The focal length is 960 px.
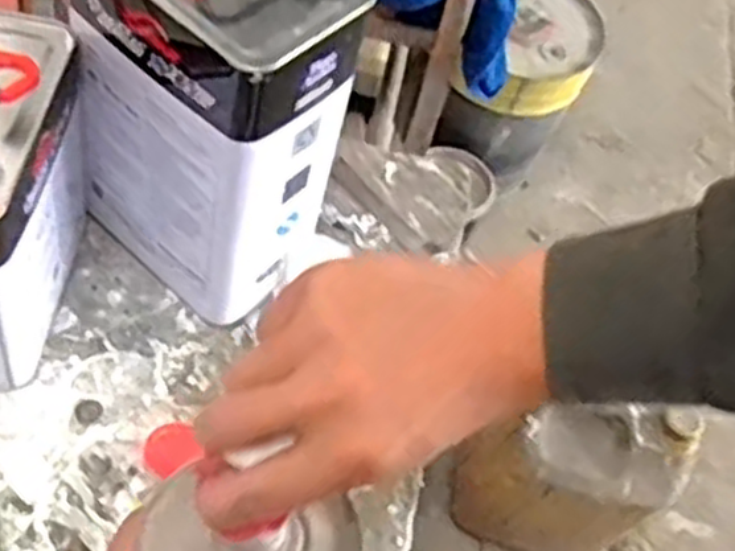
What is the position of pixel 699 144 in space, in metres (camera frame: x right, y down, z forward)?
(0.648, -0.260, 2.049)

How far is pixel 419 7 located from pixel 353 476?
0.781 metres

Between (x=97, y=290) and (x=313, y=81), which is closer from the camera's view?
(x=313, y=81)

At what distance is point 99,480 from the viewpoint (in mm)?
614

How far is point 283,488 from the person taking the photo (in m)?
0.337

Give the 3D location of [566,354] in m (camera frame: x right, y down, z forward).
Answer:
(0.069, 0.028, 0.360)

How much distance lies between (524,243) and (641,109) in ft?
1.448

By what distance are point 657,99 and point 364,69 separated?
79.7 centimetres

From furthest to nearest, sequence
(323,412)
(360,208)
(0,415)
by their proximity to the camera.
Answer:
(360,208)
(0,415)
(323,412)

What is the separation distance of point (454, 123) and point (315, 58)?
1.209m

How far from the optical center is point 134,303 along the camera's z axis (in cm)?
69.8

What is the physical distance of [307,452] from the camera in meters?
0.333

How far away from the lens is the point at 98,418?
63.6cm

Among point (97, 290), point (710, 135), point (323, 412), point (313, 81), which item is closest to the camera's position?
point (323, 412)

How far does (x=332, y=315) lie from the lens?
337 millimetres

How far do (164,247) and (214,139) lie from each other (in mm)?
154

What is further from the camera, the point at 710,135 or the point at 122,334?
the point at 710,135

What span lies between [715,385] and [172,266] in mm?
423

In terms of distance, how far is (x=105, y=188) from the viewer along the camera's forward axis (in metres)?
0.687

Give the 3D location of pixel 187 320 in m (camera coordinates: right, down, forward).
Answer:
(-0.133, 0.033, 0.695)

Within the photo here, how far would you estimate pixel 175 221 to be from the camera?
642 millimetres

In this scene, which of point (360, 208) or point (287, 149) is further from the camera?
point (360, 208)

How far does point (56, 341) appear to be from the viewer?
0.666m
